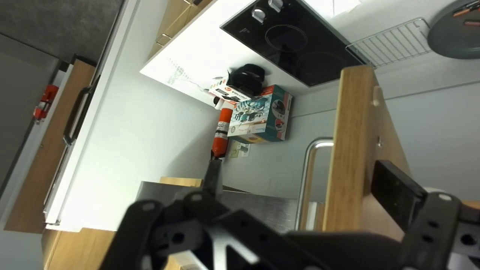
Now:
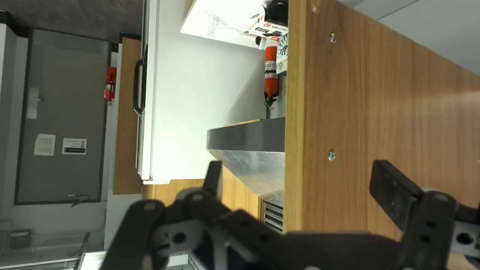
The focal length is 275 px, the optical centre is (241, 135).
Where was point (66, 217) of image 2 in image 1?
out of view
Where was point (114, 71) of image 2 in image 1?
[54, 90]
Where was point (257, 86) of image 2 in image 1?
[205, 143]
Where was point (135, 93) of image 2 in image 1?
[69, 121]
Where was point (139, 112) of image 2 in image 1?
[68, 142]
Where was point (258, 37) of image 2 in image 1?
[216, 97]
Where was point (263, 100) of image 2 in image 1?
[208, 158]
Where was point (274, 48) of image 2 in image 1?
[230, 111]
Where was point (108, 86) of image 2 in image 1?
[42, 104]
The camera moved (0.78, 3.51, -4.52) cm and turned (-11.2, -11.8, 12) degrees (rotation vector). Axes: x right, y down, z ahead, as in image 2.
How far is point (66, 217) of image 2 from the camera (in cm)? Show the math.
Match in image 1: out of view, so can't triangulate
Depth by eye ~ 385.2 cm
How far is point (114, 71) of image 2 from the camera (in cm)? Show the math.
Match in image 1: (54, 90)
Lens distortion: small
Without the rotation = (54, 90) rotated by (11.2, 11.8, -12) degrees = (112, 73)
Shift in x = 112 - 114 = -2 px, too small to triangulate
Depth by eye ~ 414.8 cm
